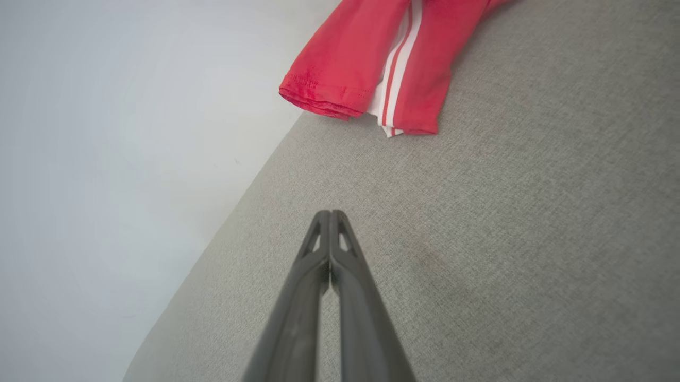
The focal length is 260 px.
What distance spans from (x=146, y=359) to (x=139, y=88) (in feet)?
1.441

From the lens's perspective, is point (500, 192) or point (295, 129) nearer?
point (500, 192)

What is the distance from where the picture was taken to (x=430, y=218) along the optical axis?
0.532 ft

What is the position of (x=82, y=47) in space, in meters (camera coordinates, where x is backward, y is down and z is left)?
(-0.389, -0.259, 0.406)

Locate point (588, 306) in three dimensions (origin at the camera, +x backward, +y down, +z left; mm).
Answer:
(-102, 40, -103)

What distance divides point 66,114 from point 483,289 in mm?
650

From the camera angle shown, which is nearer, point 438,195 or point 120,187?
point 438,195

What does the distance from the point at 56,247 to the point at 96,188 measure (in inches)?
7.01

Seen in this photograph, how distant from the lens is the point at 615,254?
0.335ft

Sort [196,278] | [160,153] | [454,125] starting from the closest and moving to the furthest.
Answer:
[454,125] → [196,278] → [160,153]

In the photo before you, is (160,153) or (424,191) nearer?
(424,191)

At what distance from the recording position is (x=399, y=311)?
152 mm

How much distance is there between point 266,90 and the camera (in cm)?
51.2

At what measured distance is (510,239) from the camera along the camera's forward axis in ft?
0.428

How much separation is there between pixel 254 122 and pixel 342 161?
0.367 m

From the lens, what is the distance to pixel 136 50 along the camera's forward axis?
415mm

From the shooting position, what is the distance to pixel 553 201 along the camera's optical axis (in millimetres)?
124

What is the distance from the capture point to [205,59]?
45.3 centimetres

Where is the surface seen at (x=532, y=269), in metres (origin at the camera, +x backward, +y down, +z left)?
(-0.120, 0.028, -0.091)

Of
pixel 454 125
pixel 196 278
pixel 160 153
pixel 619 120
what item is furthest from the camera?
pixel 160 153

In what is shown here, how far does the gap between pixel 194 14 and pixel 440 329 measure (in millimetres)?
558

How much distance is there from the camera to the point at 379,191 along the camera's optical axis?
0.649 feet

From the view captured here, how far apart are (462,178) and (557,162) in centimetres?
4.6
